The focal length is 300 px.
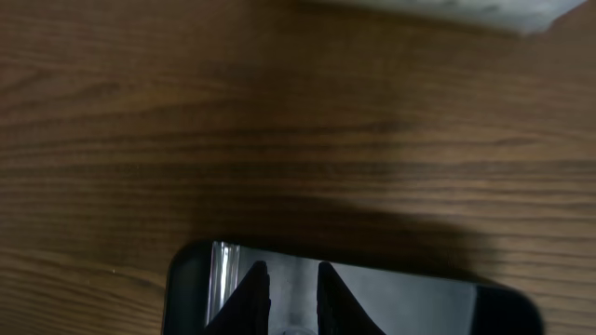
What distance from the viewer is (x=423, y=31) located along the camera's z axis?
188 millimetres

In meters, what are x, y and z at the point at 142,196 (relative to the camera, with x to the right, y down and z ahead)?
(-0.098, 0.019, 0.198)

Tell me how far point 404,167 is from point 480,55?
84mm

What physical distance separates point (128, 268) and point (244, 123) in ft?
0.406

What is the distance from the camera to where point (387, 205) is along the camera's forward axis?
0.613ft

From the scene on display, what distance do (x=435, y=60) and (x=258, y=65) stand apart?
11.2 cm

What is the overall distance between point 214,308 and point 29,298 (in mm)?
133

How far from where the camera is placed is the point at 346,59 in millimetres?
191

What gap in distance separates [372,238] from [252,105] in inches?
4.44

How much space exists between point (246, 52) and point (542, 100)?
18.7cm

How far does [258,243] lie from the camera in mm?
192

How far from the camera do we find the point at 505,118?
7.28 inches

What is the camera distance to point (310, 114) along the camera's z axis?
192 millimetres

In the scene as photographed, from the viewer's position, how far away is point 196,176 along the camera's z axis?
0.195 m

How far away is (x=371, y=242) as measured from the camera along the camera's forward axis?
187 mm

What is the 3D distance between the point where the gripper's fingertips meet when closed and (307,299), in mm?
105

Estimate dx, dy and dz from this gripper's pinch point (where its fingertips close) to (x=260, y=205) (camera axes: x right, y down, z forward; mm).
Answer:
(-20, -12, 96)

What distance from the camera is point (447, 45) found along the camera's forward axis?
18.7cm

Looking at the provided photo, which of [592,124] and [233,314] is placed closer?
[233,314]

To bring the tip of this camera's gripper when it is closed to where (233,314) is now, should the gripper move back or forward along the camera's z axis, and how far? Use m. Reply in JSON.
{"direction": "back", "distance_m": 0.030}

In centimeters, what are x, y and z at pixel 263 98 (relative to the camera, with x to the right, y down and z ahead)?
(-1.8, -4.5, 19.4)

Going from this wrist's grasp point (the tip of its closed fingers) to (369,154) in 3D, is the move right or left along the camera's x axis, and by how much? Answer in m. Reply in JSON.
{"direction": "right", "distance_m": 0.048}

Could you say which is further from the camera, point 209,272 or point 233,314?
point 209,272

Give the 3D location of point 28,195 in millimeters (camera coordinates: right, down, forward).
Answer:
(-181, 19, 206)

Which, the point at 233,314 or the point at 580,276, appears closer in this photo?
the point at 233,314
